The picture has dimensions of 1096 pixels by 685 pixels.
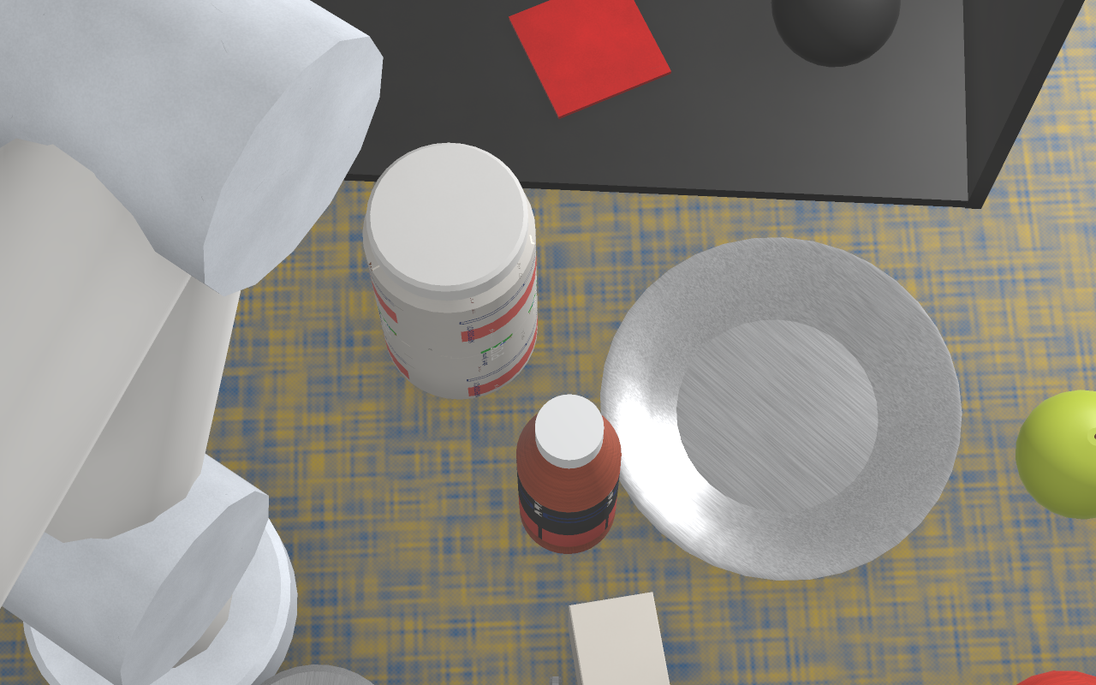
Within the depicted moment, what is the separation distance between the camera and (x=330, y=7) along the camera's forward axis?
1.077m

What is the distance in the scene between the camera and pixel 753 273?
3.337ft

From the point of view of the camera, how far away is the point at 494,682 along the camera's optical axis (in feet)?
3.149

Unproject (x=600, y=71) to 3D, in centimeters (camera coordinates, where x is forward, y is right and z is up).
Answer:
(106.0, 2.8, 14.4)

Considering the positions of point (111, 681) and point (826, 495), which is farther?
point (826, 495)

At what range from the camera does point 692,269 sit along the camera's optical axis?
1012mm

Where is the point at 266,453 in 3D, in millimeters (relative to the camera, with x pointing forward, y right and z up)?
(1000, -141, -56)

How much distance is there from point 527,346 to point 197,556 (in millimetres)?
256

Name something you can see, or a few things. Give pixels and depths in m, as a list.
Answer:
- jar (453,269): 0.874 m
- plate (782,408): 1.003 m

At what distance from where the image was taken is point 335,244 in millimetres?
1039

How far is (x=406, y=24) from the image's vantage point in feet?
3.521

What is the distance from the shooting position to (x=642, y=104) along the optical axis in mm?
1056

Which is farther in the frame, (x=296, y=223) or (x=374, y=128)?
(x=374, y=128)

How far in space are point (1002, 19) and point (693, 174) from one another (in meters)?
0.177

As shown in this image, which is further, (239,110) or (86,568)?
(86,568)

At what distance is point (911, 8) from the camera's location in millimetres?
1076

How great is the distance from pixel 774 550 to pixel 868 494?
0.057m

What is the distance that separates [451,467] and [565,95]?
21.0cm
